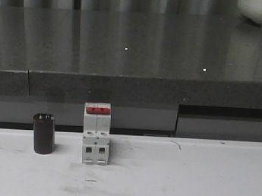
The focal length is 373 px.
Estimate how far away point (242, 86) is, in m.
0.527
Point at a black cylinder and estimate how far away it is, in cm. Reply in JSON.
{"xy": [42, 132], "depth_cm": 50.8}
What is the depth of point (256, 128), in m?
0.569
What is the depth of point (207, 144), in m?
0.562
